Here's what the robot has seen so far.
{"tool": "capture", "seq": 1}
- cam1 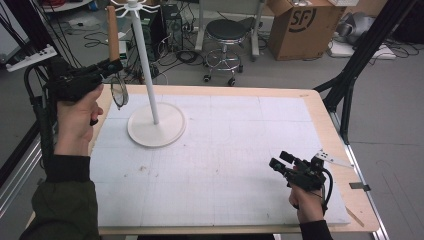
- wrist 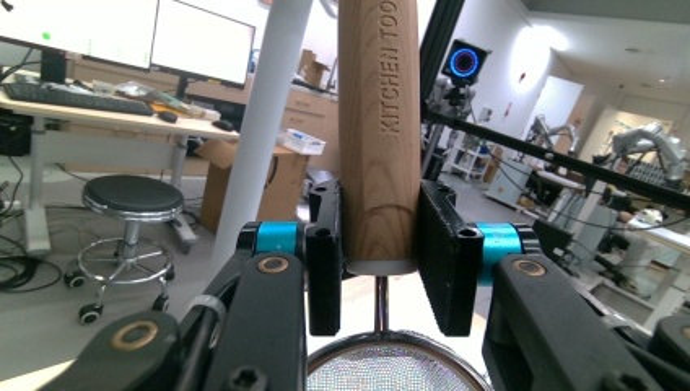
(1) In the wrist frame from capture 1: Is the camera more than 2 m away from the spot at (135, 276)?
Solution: No.
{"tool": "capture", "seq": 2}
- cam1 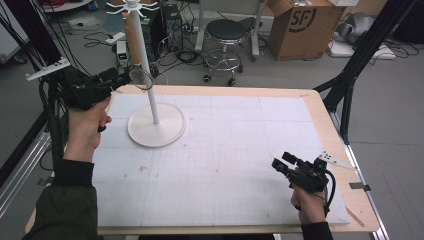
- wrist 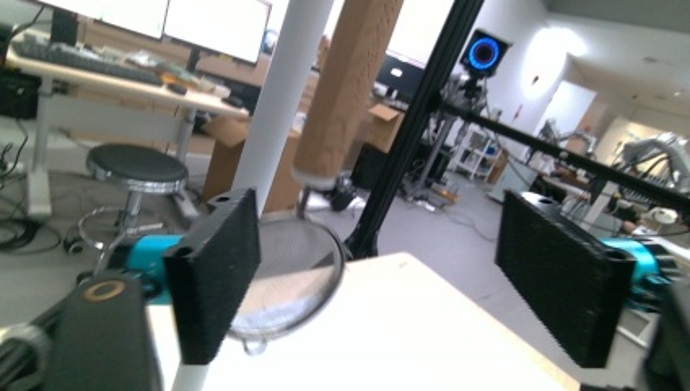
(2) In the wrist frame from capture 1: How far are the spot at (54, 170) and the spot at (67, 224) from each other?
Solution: Around 0.7 m, point to point.
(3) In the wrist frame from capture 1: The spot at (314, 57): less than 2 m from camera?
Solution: No.
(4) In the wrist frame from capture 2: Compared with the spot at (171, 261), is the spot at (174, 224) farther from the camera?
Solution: Yes.
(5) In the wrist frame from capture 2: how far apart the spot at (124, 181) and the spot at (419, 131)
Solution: 1.1 m or so.
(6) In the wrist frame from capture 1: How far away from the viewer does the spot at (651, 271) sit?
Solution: The camera is 3.4 m from the spot at (651, 271).
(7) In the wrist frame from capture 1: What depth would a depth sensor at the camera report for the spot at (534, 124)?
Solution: 5.3 m from the camera.
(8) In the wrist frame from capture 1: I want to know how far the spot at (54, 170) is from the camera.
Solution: The depth is 2.1 m.
